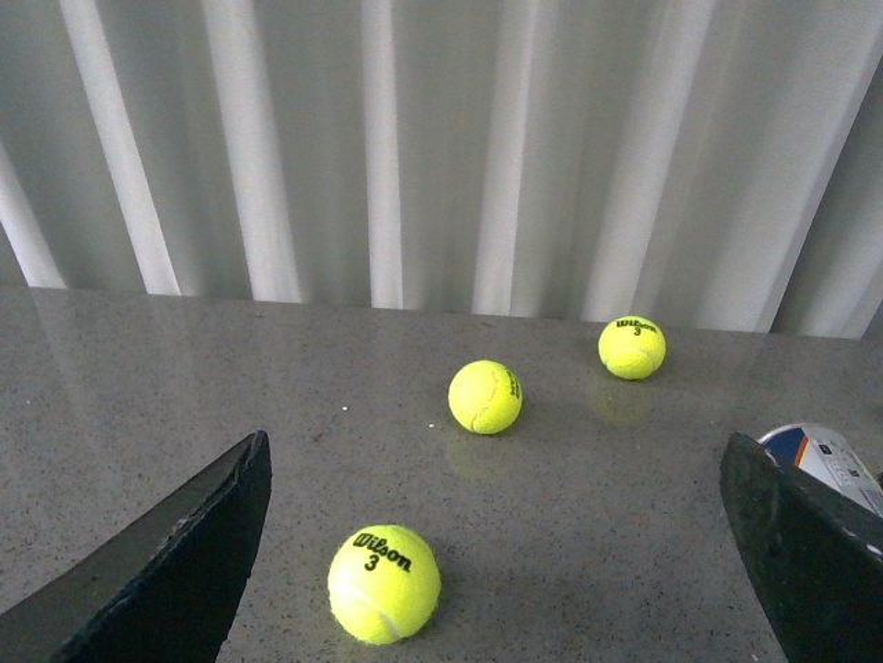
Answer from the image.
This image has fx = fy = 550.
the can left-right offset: Right 260 millimeters.
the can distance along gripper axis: 223 millimeters.
